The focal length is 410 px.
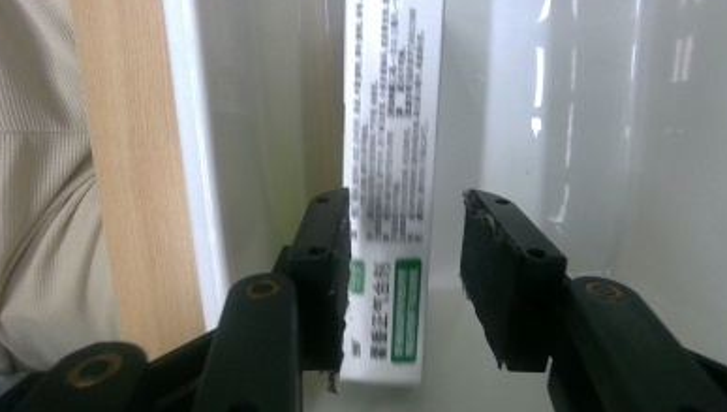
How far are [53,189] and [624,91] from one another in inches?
13.83

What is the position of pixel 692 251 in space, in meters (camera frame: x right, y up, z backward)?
(0.178, -0.024, -0.217)

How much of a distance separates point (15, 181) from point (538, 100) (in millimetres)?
315

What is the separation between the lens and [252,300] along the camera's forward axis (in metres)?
0.070

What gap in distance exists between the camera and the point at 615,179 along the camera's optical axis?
0.213 metres

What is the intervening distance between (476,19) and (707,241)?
0.561 ft

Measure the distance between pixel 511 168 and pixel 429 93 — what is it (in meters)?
0.117

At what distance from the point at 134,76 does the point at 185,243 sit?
0.313ft

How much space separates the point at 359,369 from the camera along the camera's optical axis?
0.422 feet

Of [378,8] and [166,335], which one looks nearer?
[378,8]

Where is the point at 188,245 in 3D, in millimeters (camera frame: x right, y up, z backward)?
(-101, -23, -237)

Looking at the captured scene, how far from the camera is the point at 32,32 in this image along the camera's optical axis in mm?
262

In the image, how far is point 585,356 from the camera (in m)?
0.062

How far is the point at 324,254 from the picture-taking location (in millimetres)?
78

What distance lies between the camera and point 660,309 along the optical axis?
22.6 centimetres

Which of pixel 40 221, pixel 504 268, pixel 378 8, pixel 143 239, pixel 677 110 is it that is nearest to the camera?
pixel 504 268

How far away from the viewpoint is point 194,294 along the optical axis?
0.243 meters

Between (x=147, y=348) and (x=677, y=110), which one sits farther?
(x=147, y=348)

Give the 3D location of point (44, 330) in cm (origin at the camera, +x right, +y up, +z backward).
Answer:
(-22.5, -8.7, -28.8)

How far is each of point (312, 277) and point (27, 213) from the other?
0.936ft

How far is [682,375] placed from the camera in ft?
0.174

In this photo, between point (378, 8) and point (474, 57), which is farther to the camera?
point (474, 57)

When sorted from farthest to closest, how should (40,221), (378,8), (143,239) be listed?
(40,221)
(143,239)
(378,8)
